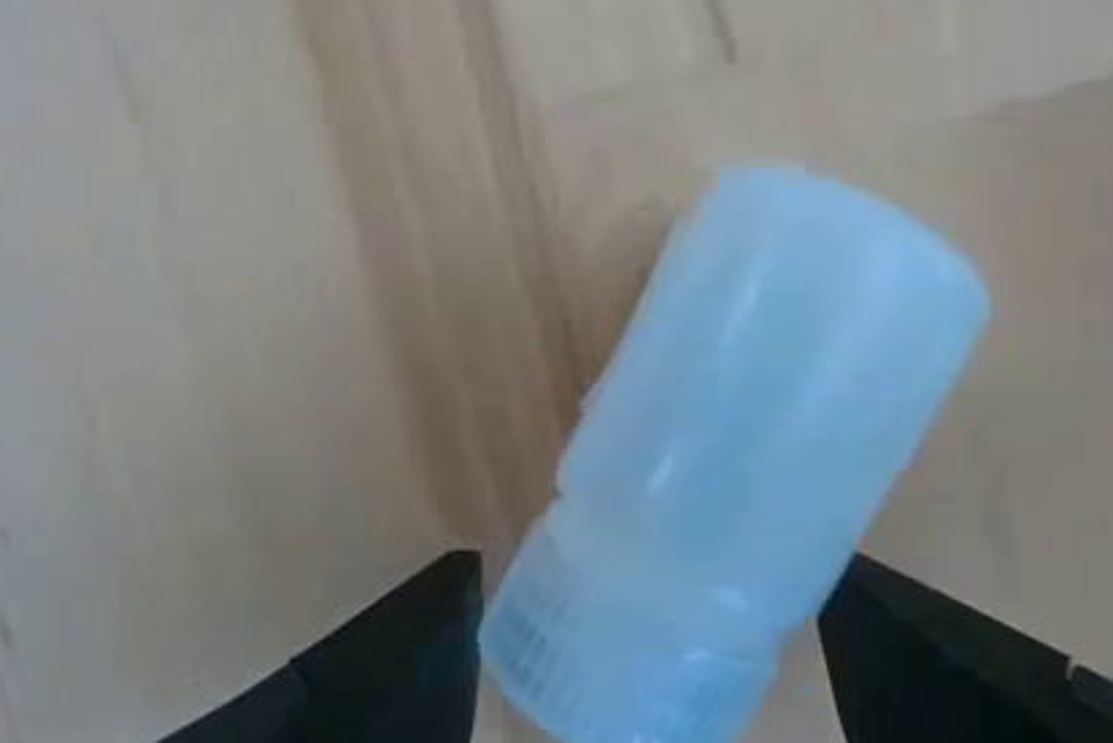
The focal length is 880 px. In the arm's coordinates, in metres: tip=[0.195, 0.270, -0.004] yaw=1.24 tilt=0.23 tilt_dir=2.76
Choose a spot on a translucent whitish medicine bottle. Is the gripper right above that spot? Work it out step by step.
Translucent whitish medicine bottle: pixel (738, 452)
Spot straight below the gripper: (669, 583)
Gap right in the picture ~ 0.005 m
Gap up in the picture ~ 0.019 m
Picture right, in the arm's axes = (cos(yaw), sin(yaw)) = (cos(1.24), sin(1.24)) = (0.325, 0.946)
Picture up, in the arm's axes = (-sin(yaw), cos(yaw)) = (-0.946, 0.325)
Move = gap right * picture right + gap up * picture up = 0.005 * (0.325, 0.946) + 0.019 * (-0.946, 0.325) = (-0.016, 0.011) m
Goal = tip + move = (0.195, 0.270) + (-0.016, 0.011) = (0.179, 0.281) m
Distance to move = sqrt((-0.016)**2 + 0.011**2) = 0.019 m
Lined up (within 0.02 m)? 0.019 < 0.02, so yes
